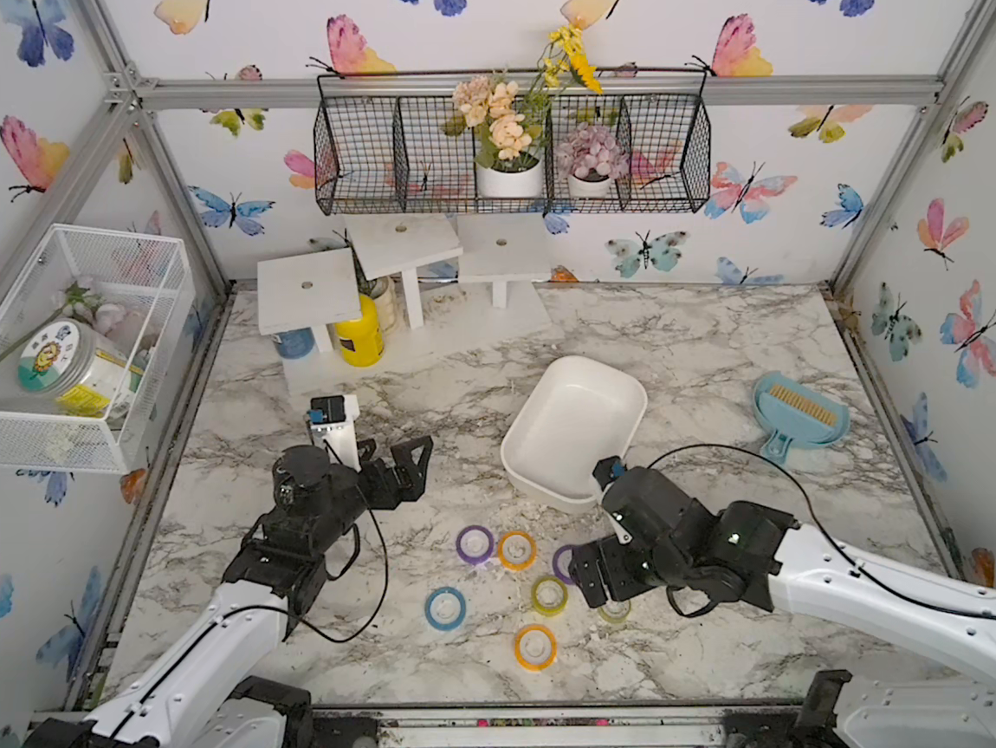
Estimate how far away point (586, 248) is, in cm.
122.4
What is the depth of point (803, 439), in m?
1.001
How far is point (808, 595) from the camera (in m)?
0.523
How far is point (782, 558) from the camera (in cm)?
53.9
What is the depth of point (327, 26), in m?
0.908
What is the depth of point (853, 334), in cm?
122.0
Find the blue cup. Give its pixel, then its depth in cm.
(298, 343), 107.7 cm
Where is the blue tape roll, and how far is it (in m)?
(430, 617), 0.850 m
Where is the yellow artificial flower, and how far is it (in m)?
(572, 55), 0.829 m
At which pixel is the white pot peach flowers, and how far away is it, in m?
(505, 120), 0.820 m
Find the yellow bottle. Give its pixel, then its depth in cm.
(359, 342), 104.0 cm
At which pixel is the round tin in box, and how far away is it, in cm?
(61, 355), 64.3 cm
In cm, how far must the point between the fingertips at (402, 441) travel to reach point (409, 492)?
10.1
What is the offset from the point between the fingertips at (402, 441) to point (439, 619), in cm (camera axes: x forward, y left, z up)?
0.7, -4.8, -23.3
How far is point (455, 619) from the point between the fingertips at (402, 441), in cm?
24.2
